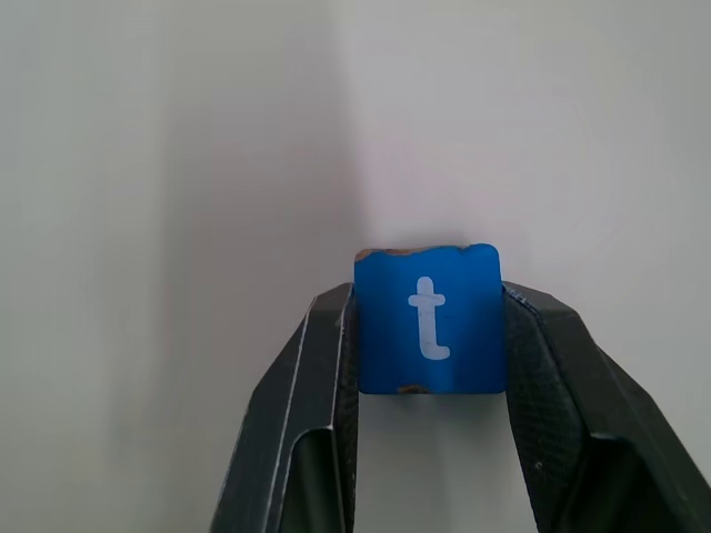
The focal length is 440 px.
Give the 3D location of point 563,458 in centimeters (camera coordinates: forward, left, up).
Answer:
(6.3, -3.1, -2.8)

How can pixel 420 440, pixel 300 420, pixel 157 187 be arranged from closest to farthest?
1. pixel 300 420
2. pixel 420 440
3. pixel 157 187

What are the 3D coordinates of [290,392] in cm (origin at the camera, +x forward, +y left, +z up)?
(6.5, 0.9, -1.9)

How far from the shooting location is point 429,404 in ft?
0.315

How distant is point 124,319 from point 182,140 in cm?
5.0

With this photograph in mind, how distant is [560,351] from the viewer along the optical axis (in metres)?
0.067

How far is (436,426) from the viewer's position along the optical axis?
0.311ft

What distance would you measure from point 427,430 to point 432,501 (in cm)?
1.4

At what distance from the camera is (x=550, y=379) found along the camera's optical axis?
6.6 centimetres

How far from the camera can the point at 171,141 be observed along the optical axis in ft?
0.390

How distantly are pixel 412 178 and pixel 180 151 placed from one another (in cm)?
6.3

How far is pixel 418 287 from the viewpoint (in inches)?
3.76

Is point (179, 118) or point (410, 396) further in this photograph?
point (179, 118)

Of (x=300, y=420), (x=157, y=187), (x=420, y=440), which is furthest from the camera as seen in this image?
(x=157, y=187)

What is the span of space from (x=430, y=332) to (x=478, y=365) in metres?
0.012

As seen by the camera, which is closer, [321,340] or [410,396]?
[321,340]

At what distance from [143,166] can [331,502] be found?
9.8cm

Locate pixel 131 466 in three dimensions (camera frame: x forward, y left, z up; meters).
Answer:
(0.100, 0.050, -0.046)

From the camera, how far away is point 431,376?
0.297 feet

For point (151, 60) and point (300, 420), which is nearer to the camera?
point (300, 420)

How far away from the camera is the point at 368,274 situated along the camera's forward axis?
0.100m

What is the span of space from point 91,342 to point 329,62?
3.78 inches

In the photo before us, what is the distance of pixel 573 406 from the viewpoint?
0.061 meters
